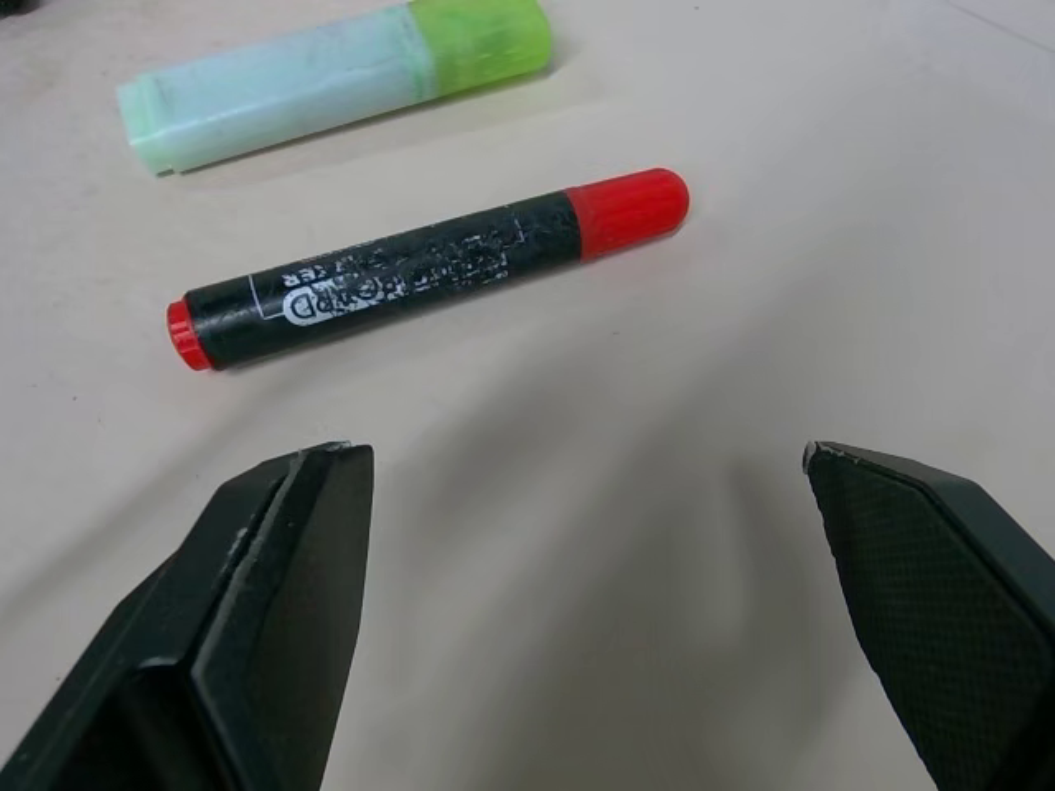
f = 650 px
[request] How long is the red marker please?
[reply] close to 11.9 cm
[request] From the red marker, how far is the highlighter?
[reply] About 6.0 cm apart.
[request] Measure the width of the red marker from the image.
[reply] Somewhere near 1.8 cm.
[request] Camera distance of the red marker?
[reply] Depth: 13.9 cm.
